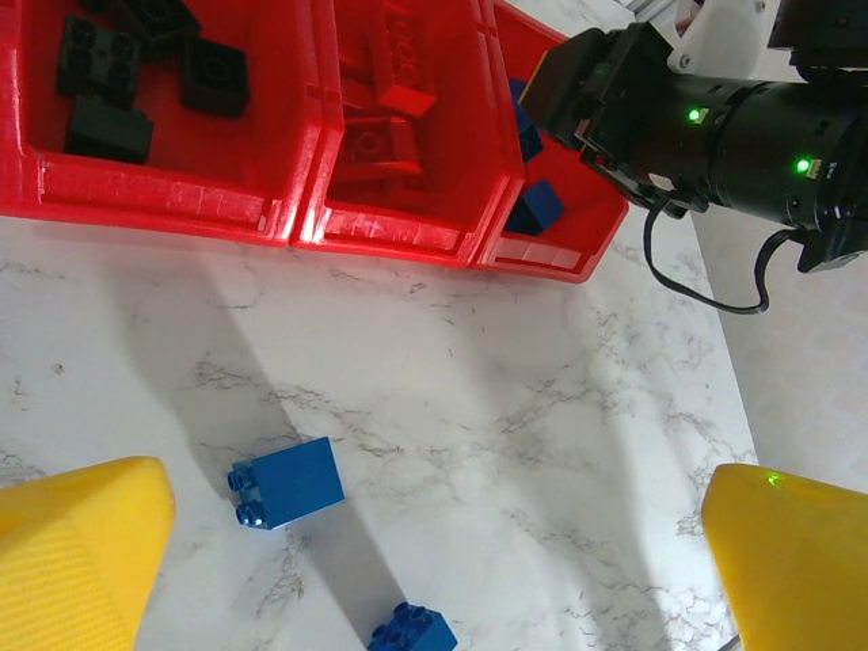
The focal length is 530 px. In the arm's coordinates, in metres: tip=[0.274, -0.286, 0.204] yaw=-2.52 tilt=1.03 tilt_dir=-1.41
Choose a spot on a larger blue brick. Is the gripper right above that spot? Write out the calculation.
Larger blue brick: pixel (288, 480)
Where the gripper would land: (183, 503)
Offset right in the image ≈ 0.036 m
Offset up in the image ≈ 0.011 m
Image right, in the arm's axes = (cos(yaw), sin(yaw)) = (cos(-2.52), sin(-2.52)) = (-0.813, -0.582)
Image up, in the arm's axes = (-sin(yaw), cos(yaw)) = (0.582, -0.813)
Move = offset right × image right + offset up × image up = 0.036 × (-0.813, -0.582) + 0.011 × (0.582, -0.813) = (-0.023, -0.030) m
Target = tip + move = (0.274, -0.286) + (-0.023, -0.030) = (0.251, -0.316) m
Length of the move = √((-0.023)² + (-0.030)²) = 0.038 m
Lined up (within 0.02 m)? 0.038 ≥ 0.02, so no
